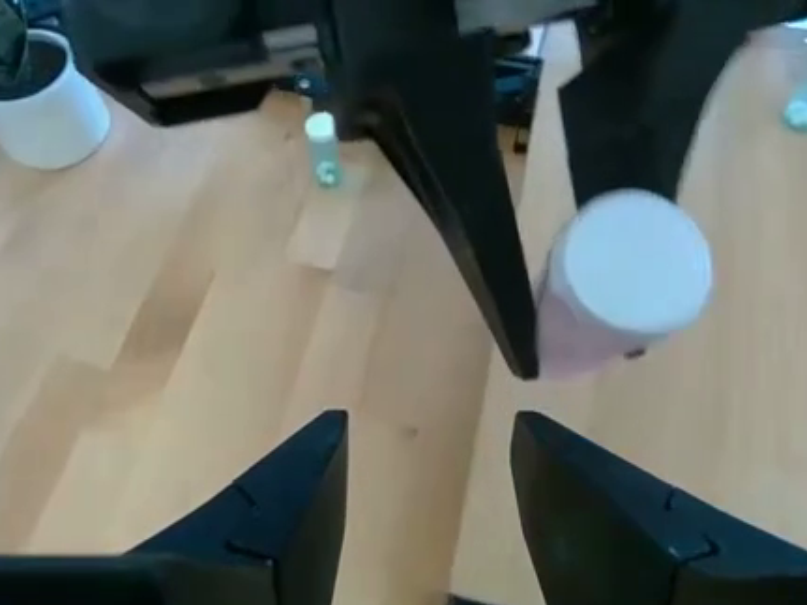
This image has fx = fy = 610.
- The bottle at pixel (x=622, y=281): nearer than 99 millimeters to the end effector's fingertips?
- yes
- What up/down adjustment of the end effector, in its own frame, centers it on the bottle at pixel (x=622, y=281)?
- 28 millimeters up
